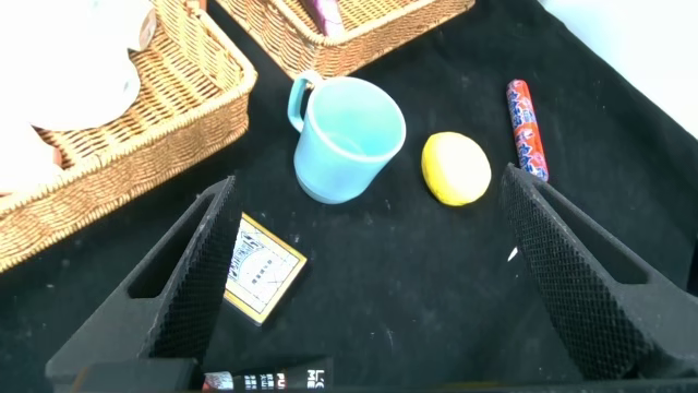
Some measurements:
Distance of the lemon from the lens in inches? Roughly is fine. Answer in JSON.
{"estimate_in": 14}
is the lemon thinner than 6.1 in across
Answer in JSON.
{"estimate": true}
